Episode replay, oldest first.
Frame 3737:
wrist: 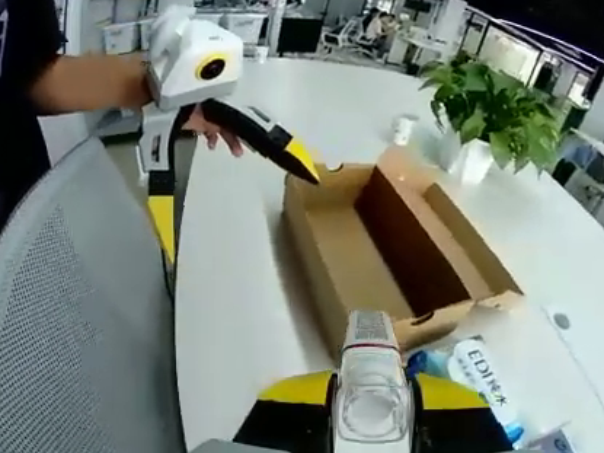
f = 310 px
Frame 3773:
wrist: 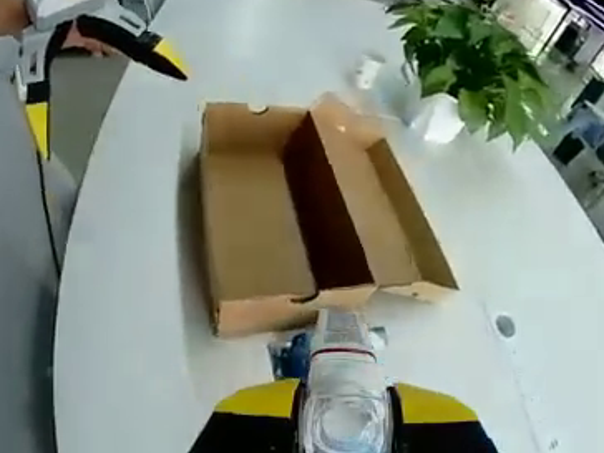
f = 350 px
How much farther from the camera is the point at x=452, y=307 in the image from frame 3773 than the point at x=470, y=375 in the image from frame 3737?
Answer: 8.0 inches
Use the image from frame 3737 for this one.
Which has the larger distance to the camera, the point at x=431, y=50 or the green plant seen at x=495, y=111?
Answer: the point at x=431, y=50
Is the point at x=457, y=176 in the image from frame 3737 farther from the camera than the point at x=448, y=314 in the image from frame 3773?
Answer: yes
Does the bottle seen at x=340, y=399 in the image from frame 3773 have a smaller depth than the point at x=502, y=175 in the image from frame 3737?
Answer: yes
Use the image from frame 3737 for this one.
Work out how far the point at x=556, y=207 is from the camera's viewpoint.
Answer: roughly 27.5 inches
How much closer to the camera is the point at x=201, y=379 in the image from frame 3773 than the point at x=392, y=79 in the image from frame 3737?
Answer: 45.4 inches
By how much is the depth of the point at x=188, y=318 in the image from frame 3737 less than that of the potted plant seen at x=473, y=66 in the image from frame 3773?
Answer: 7.4 inches
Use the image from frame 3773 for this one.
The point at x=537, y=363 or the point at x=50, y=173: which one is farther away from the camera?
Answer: the point at x=537, y=363
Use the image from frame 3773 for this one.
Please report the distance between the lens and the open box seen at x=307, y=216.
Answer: roughly 18.8 inches
